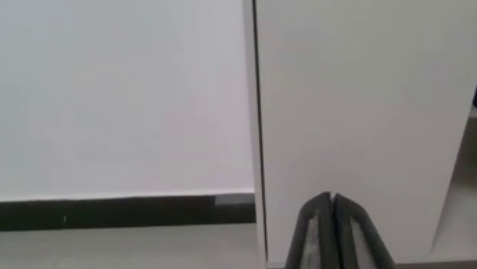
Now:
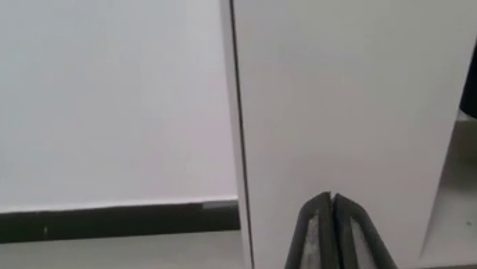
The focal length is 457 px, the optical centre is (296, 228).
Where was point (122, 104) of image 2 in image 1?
[142, 97]
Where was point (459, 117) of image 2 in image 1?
[472, 113]
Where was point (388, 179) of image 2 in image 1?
[401, 173]
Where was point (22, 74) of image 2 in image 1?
[47, 66]
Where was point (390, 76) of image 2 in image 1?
[404, 72]
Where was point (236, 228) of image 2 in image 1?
[250, 219]
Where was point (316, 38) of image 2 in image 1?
[333, 33]
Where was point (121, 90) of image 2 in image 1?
[141, 83]
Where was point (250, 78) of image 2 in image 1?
[268, 71]
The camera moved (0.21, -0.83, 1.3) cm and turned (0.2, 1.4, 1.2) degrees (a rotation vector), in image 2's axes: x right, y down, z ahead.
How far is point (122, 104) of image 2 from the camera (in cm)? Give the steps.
In image 1: (142, 97)
Lens distortion: small
With the camera's turn undone = (142, 97) rotated by (-0.2, -1.4, -1.2) degrees = (127, 101)
Disparity in x = 127 - 122 = 5 px, too small to triangulate
Estimated depth ≈ 68.1 cm
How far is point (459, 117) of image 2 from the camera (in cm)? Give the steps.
In image 1: (472, 113)
Lens distortion: small
With the camera's turn undone = (472, 113) rotated by (-0.2, -1.4, -1.2) degrees = (457, 112)
Disparity in y = 112 - 117 = -5 px, too small to triangulate
Estimated depth ≈ 54.5 cm
